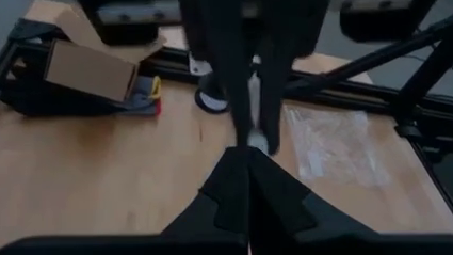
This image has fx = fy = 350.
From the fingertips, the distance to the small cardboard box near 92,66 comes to 14.4 inches.
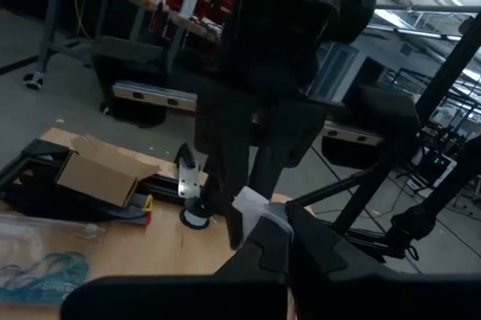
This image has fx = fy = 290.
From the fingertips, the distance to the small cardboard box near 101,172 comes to 16.6 inches.
